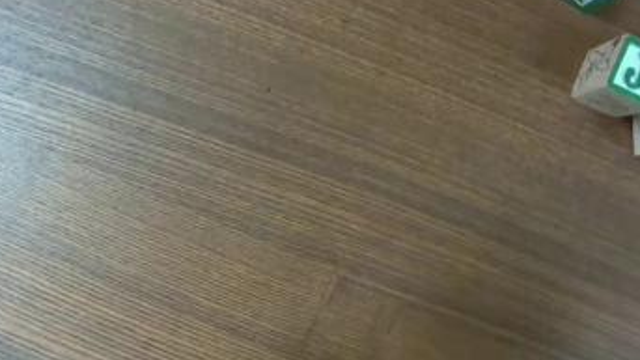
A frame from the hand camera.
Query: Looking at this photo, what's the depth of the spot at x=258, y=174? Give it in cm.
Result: ~32.1 centimeters
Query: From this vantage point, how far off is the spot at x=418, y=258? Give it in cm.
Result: ~33.4 centimeters
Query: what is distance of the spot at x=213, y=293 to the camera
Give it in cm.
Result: ~31.2 centimeters
